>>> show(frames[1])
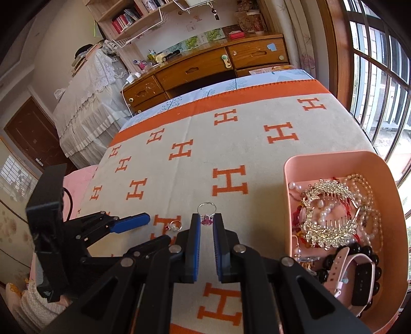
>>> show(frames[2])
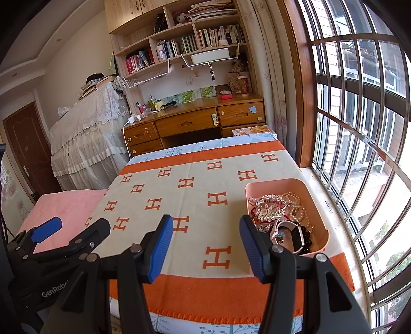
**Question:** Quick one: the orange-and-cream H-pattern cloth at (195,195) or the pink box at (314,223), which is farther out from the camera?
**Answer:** The orange-and-cream H-pattern cloth.

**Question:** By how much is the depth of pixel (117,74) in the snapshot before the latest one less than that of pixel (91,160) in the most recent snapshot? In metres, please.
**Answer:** 0.319 m.

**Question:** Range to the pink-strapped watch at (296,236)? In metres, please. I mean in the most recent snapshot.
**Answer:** 0.220 m.

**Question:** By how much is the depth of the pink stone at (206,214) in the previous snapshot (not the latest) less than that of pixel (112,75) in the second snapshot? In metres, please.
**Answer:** 0.909 m.

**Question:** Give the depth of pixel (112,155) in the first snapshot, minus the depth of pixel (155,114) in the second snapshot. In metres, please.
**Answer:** -0.841 m.

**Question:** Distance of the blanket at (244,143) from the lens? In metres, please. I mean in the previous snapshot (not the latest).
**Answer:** 0.229 m.

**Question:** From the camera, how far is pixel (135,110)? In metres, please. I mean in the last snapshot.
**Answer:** 1.362 m.

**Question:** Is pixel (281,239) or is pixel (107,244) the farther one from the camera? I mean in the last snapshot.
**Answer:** Pixel (107,244).

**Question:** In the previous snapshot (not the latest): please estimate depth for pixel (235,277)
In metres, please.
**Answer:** 0.065 m.

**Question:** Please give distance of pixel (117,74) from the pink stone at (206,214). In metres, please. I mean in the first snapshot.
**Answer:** 1.413 m.

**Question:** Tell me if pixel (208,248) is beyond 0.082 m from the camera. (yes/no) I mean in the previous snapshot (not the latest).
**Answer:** Yes.

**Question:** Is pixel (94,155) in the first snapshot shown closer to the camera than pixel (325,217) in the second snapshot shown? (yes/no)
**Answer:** No.

